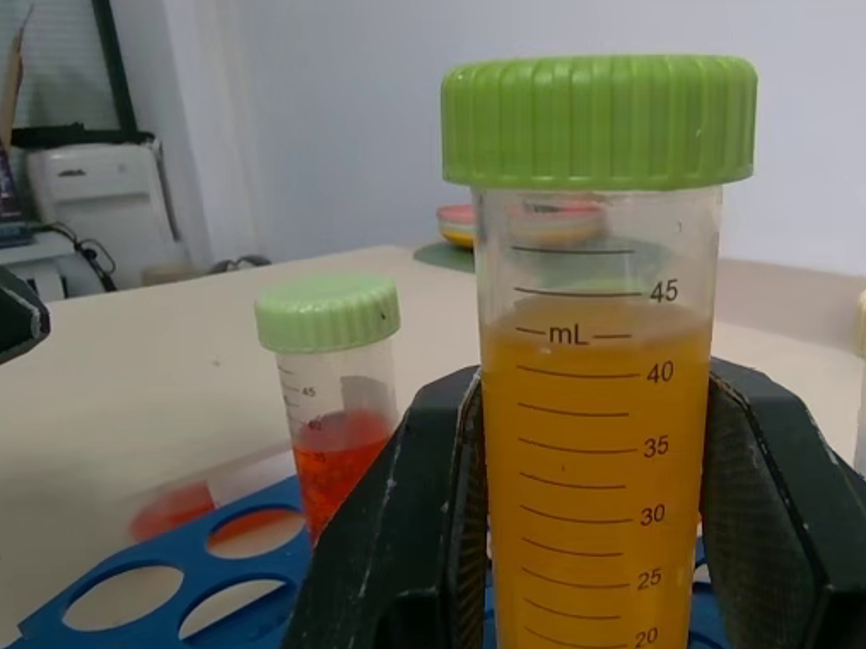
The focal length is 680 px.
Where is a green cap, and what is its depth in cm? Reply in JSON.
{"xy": [559, 123], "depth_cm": 6.4}
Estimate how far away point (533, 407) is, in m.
0.076
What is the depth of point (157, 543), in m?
0.192
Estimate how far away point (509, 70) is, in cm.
6.7
